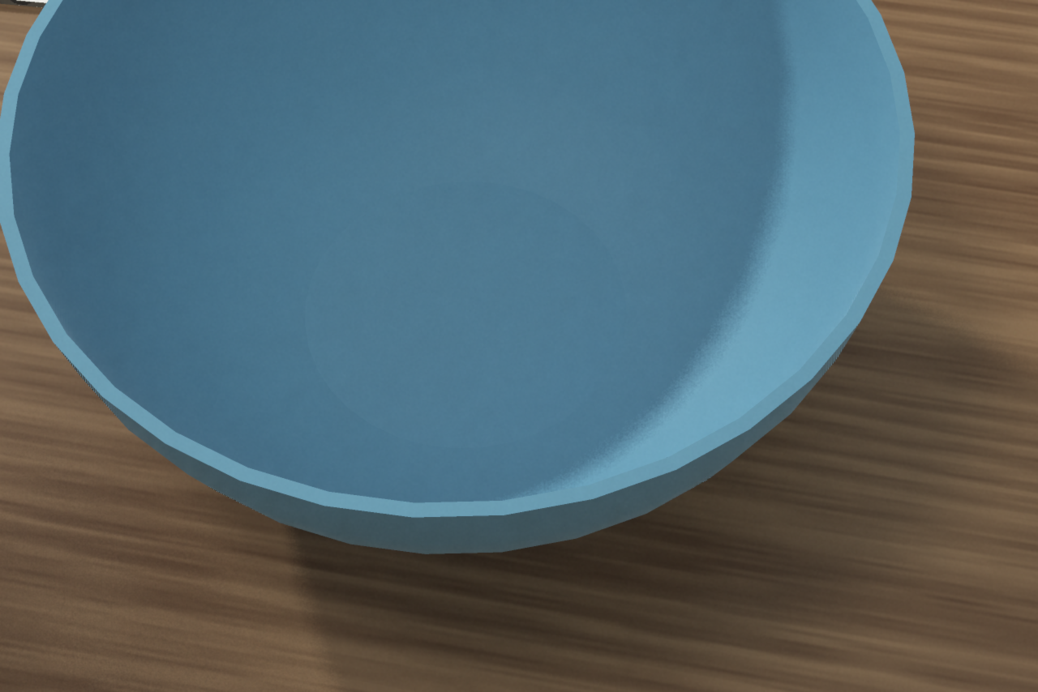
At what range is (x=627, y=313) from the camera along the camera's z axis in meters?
0.466

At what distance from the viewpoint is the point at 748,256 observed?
0.455m

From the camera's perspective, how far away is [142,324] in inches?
17.12

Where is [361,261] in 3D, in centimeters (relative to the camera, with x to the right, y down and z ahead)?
(-3.8, -2.0, 47.5)

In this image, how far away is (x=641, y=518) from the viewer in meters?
0.441

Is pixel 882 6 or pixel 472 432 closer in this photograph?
pixel 472 432

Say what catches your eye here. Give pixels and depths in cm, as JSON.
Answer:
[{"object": "bowl", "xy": [453, 242], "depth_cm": 47.8}]

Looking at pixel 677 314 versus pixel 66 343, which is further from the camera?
pixel 677 314

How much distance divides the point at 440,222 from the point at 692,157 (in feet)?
0.208

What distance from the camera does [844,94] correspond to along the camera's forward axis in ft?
1.421

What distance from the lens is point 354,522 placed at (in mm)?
363

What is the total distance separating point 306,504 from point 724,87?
165mm

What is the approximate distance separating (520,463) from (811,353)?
7.5cm

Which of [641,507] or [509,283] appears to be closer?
[641,507]

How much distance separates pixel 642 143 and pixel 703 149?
0.056 ft

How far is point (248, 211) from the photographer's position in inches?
18.62

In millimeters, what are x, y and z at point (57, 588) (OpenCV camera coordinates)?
(-102, 53, 433)

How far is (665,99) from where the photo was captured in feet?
1.565
